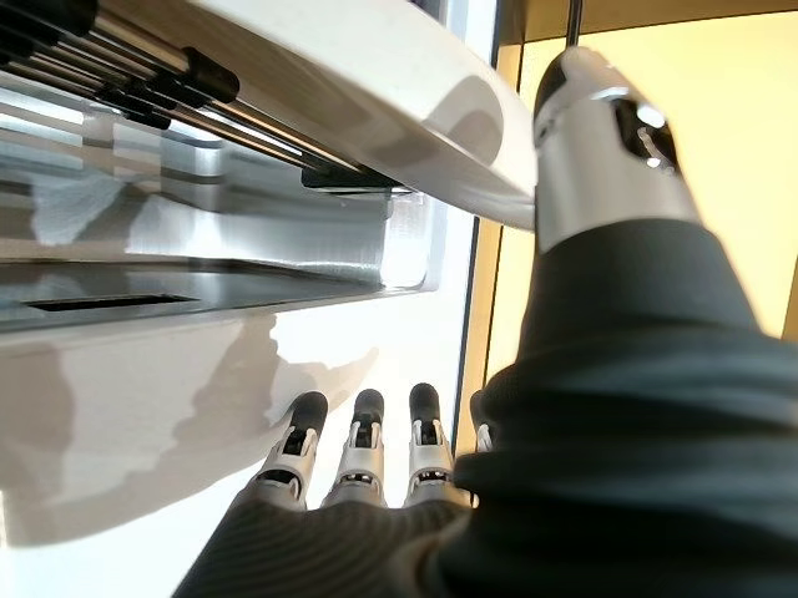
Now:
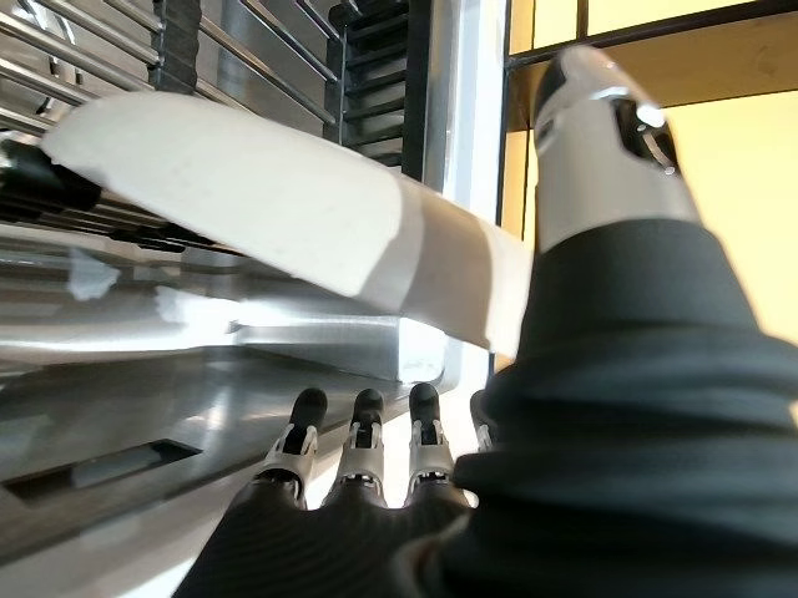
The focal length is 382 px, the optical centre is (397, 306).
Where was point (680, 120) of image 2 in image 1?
[673, 35]
